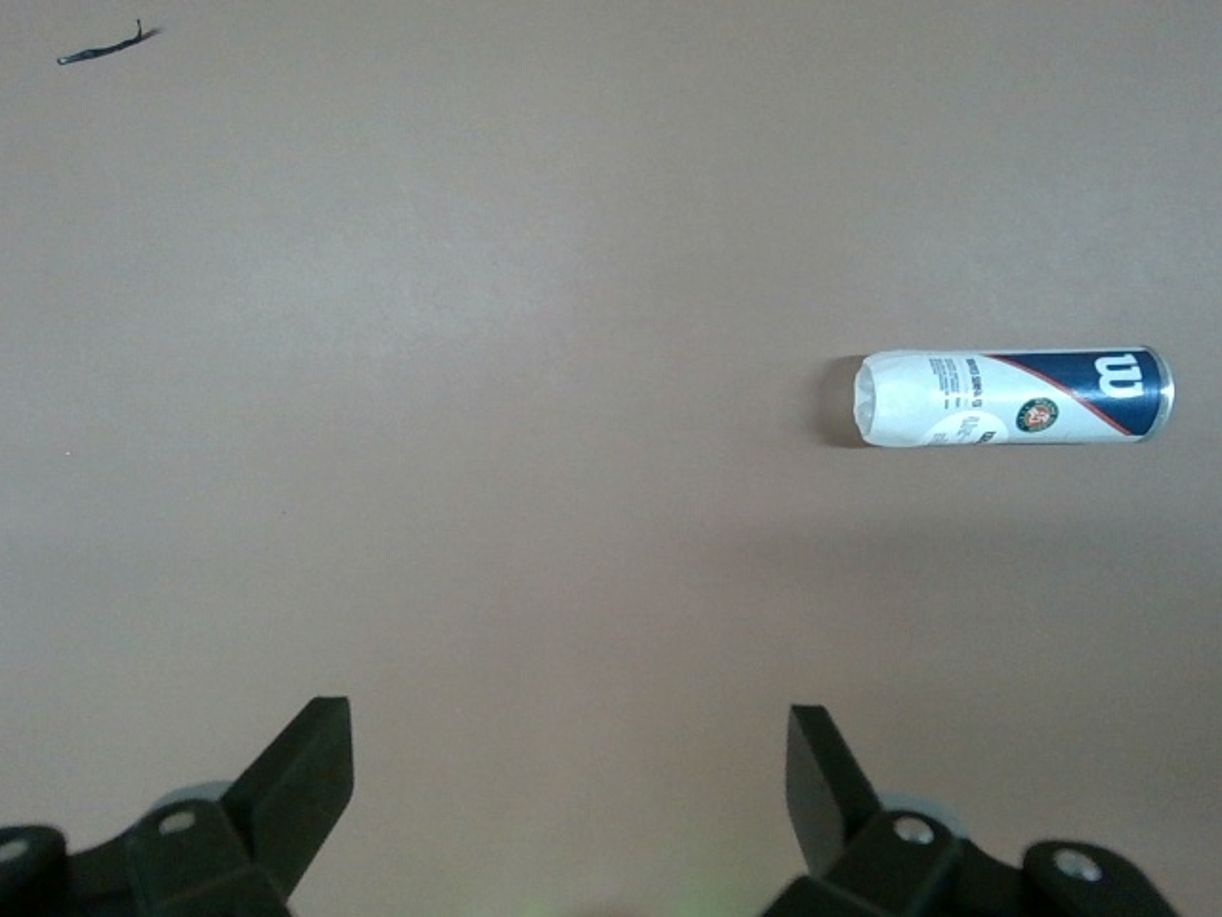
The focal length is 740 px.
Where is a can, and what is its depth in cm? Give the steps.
Position in the image: (913, 396)
Edges: (856, 399), (1172, 393)
Size in pixels = sqrt((1172 - 856)^2 + (399 - 393)^2) = 316 px
True size ≈ 22.5 cm
Distance from the camera = focal length * true size / size in pixels = 740 * 22.5 / 316 = 52.7 cm
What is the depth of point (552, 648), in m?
0.66
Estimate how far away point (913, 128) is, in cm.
58.5
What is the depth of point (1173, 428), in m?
0.61
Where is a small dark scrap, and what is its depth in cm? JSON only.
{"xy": [90, 52], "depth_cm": 59.5}
